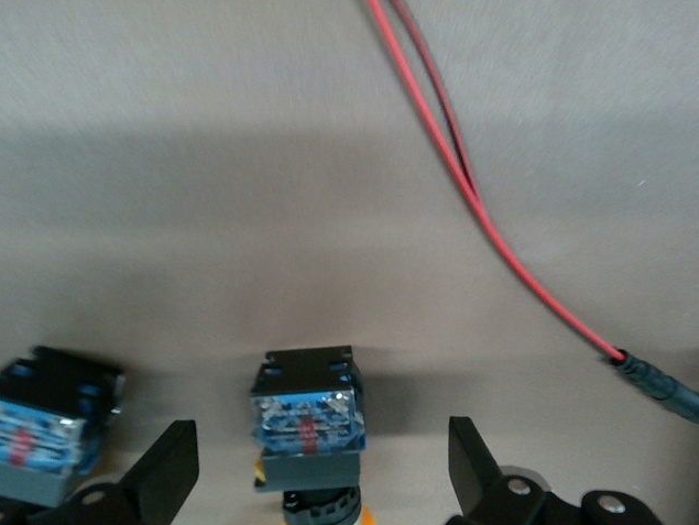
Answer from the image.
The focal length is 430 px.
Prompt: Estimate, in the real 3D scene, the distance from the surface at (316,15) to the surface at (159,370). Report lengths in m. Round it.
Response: About 0.13 m, straight-line.

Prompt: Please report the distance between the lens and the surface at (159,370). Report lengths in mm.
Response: Somewhere near 161 mm.

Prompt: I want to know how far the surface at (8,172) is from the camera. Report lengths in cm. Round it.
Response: 14 cm from the camera.

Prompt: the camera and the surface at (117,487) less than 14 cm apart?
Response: yes

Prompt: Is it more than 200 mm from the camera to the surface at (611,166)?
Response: no

